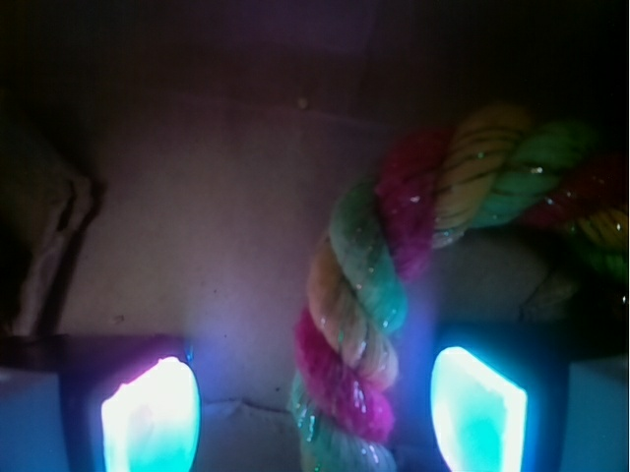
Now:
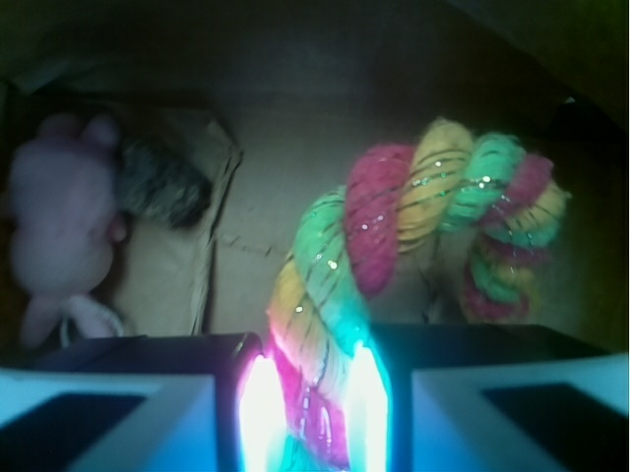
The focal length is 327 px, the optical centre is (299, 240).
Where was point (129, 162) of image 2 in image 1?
out of view
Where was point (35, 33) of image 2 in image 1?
out of view
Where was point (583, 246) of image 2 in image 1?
out of view
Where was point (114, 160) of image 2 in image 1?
out of view
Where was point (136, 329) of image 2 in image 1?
out of view
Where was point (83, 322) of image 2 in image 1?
out of view
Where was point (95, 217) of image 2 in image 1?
out of view
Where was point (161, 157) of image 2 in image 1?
out of view
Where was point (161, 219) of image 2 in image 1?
out of view
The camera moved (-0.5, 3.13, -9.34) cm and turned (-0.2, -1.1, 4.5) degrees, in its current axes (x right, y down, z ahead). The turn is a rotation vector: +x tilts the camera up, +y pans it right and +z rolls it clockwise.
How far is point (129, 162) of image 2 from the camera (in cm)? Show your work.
In image 1: out of view, so can't triangulate
Estimated depth ~ 11.8 cm
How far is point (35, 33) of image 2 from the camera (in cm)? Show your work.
In image 1: out of view, so can't triangulate
Estimated depth ~ 10.0 cm
